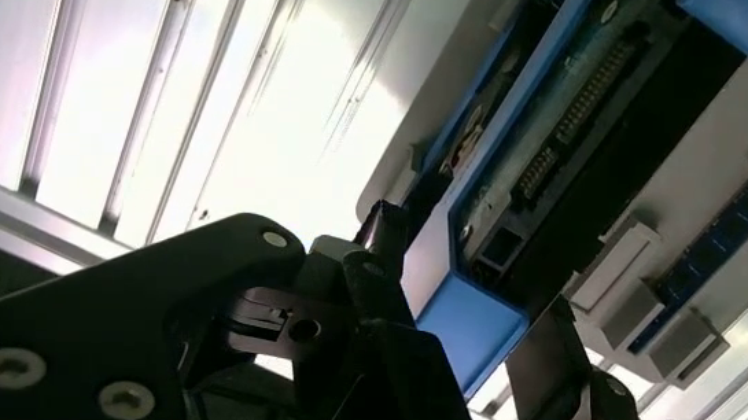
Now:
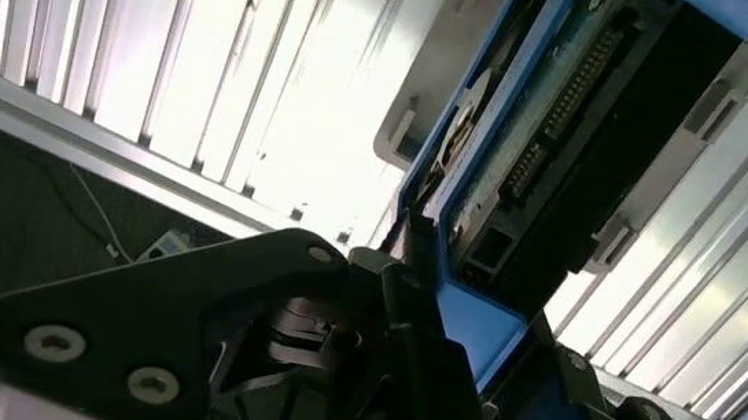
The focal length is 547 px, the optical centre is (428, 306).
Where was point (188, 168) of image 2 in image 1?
[95, 229]
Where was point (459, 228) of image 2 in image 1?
moved
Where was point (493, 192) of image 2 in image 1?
moved
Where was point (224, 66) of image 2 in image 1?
[143, 87]
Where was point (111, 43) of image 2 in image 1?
out of view
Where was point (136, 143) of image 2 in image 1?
[17, 192]
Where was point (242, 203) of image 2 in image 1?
hidden
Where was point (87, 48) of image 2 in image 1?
out of view
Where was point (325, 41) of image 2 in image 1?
[294, 57]
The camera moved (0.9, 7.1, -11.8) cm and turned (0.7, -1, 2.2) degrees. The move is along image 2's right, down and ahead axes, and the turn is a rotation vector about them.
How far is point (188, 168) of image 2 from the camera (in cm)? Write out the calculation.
In image 1: (95, 229)
Lens distortion: small
Without the rotation = (95, 229) rotated by (-0.7, 1, -2.2) degrees = (106, 249)
Shift in x = 106 − 188 = -82 px
Pixels from centre = 106 − 428 = -322 px
Depth = (focal length × move right − pixels from centre × move ahead) / shift = (547 × 0.9 − (-322) × (-11.8)) / (-82) = (492.3 − 3799.6) / (-82) = -3307.3 / (-82) = 40.3 cm
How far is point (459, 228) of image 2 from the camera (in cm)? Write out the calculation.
In image 1: it moved, so can't triangulate
Depth ≈ 13.1 cm
